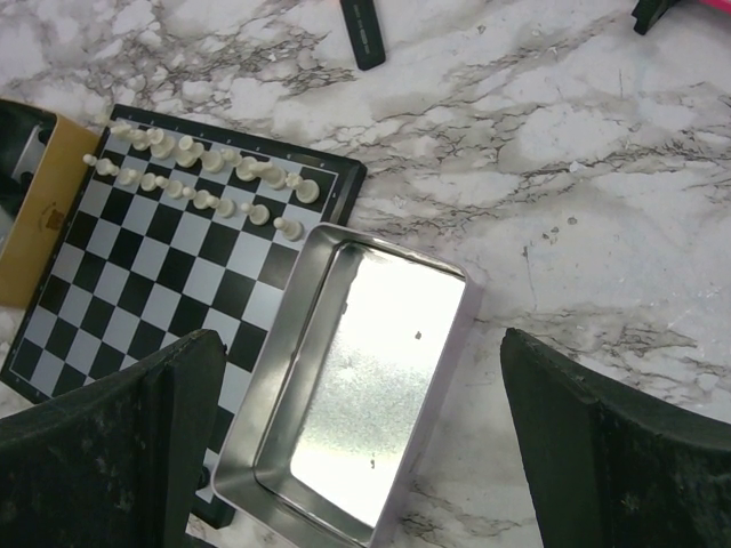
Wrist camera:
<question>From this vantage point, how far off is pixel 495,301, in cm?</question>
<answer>I'd say 32.3 centimeters.</answer>
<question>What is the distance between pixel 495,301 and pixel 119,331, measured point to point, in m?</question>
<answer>I get 0.308 meters.</answer>
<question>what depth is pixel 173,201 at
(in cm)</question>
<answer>It's about 42.6 centimeters away.</answer>
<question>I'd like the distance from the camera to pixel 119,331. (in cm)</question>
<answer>Around 41.8 centimeters.</answer>
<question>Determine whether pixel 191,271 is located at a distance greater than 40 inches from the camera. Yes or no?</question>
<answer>no</answer>
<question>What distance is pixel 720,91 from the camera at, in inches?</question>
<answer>Somewhere near 11.8 inches.</answer>
